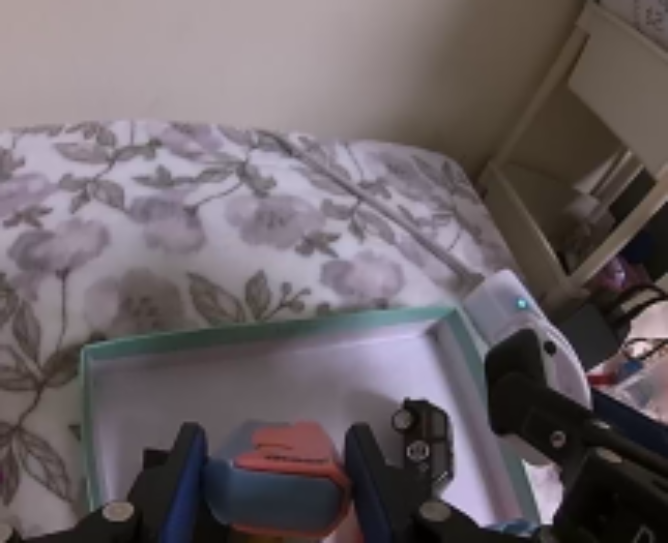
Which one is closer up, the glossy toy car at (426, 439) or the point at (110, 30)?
the glossy toy car at (426, 439)
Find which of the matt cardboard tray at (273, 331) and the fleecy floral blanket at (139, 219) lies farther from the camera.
the fleecy floral blanket
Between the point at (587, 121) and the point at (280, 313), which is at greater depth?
the point at (587, 121)
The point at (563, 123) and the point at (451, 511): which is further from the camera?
the point at (563, 123)
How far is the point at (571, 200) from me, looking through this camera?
62.8 cm
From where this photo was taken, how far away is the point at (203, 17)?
29.8 cm
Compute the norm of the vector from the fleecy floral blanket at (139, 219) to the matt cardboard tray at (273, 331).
13.2 cm
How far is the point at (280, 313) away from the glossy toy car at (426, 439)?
11.9 cm
